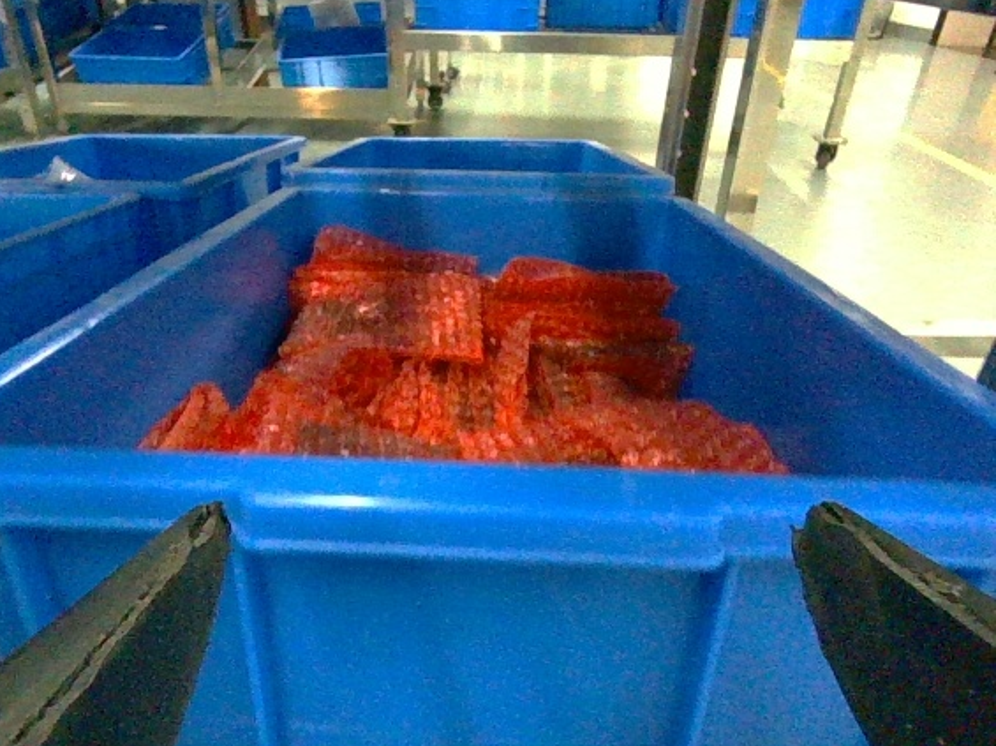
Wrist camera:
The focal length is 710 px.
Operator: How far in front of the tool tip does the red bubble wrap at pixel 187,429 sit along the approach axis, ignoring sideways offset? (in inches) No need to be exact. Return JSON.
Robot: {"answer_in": 8}
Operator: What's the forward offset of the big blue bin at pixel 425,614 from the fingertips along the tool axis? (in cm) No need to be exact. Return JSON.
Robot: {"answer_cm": 6}
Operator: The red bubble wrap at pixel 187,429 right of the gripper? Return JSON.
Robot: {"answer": false}
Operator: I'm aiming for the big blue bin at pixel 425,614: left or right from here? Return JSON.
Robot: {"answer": "left"}
